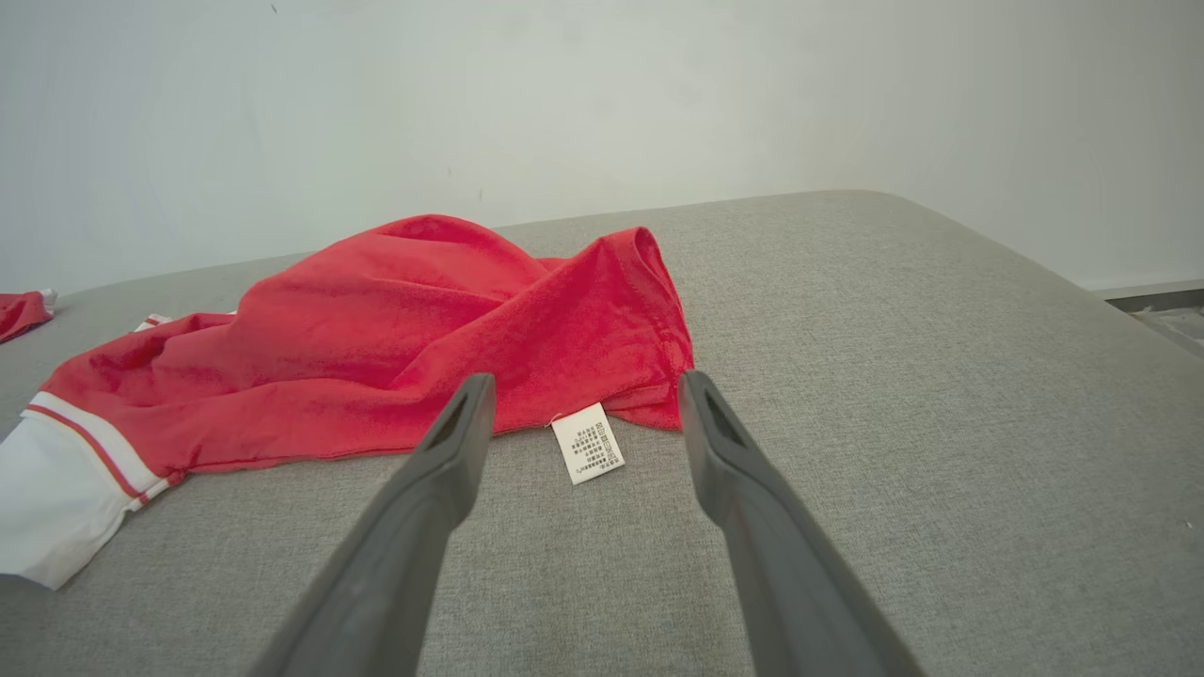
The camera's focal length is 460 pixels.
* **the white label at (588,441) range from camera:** 21 centimetres
